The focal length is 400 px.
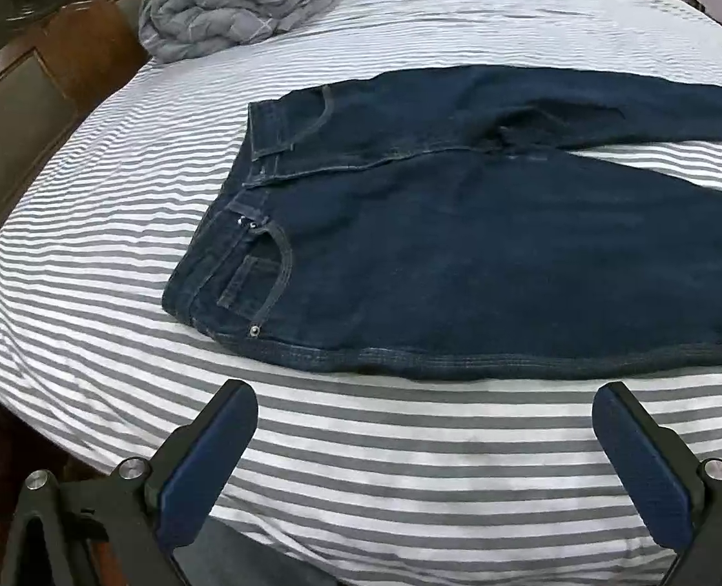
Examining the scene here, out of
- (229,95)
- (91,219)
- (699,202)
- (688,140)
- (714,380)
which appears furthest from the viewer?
(229,95)

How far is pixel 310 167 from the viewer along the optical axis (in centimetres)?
40.5

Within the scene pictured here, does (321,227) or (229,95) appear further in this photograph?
(229,95)

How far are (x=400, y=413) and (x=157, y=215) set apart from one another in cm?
40.2

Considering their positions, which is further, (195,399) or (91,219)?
(91,219)

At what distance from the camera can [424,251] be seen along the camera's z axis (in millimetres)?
318

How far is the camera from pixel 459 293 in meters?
0.290

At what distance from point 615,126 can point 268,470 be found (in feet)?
1.588

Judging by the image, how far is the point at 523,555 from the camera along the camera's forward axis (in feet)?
0.616

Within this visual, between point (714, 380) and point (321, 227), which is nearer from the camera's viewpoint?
point (714, 380)

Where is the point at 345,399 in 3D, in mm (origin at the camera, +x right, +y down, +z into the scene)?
(-12, 76, 275)

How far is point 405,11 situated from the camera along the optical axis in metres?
0.795

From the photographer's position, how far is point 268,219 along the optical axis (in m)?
0.373

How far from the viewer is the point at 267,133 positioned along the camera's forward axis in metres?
0.465

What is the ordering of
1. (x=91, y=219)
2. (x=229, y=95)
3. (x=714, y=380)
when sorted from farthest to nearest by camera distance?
(x=229, y=95) > (x=91, y=219) > (x=714, y=380)

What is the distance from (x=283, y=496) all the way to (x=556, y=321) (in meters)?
0.229

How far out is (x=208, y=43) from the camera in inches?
34.47

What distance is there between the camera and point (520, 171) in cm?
34.8

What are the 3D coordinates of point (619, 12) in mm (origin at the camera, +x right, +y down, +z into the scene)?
(655, -745, 680)

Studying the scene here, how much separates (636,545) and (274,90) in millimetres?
752

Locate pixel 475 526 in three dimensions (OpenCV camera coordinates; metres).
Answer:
(0.064, 0.146, 0.206)

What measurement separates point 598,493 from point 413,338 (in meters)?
0.168

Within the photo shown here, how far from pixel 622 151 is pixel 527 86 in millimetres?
156
